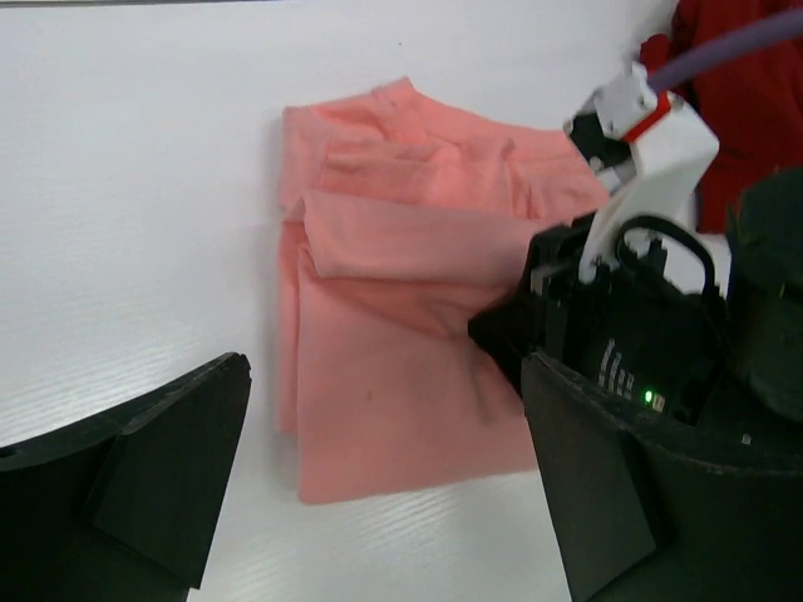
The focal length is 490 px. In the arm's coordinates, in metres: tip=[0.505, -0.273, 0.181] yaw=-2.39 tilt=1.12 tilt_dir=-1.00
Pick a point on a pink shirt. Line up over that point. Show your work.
Pink shirt: at (377, 376)
Where the gripper would land: (311, 383)
Offset right in the image ≈ 0.041 m
Offset up in the image ≈ 0.004 m
Image right, in the arm's axes = (cos(yaw), sin(yaw)) = (cos(-2.39), sin(-2.39)) = (-0.731, -0.683)
Image up, in the arm's axes = (-sin(yaw), cos(yaw)) = (0.683, -0.731)
Move = offset right · image right + offset up · image up = 0.041 · (-0.731, -0.683) + 0.004 · (0.683, -0.731) = (-0.027, -0.031) m
Goal = tip + move = (0.505, -0.273) + (-0.027, -0.031) = (0.478, -0.304) m
Length of the move = √((-0.027)² + (-0.031)²) = 0.041 m
Lined up already (within 0.02 m)? 0.041 ≥ 0.02, so no
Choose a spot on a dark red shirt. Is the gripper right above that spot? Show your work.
Dark red shirt: at (740, 114)
Where the gripper would land: (311, 383)
Offset right in the image ≈ 0.330 m
Offset up in the image ≈ 0.213 m
Image right, in the arm's axes = (cos(yaw), sin(yaw)) = (cos(-2.39), sin(-2.39)) = (-0.731, -0.683)
Image up, in the arm's axes = (-sin(yaw), cos(yaw)) = (0.683, -0.731)
Move = offset right · image right + offset up · image up = 0.330 · (-0.731, -0.683) + 0.213 · (0.683, -0.731) = (-0.096, -0.381) m
Goal = tip + move = (0.505, -0.273) + (-0.096, -0.381) = (0.409, -0.654) m
Length of the move = √((-0.096)² + (-0.381)²) = 0.393 m
Lined up (within 0.02 m)? 0.393 ≥ 0.02, so no
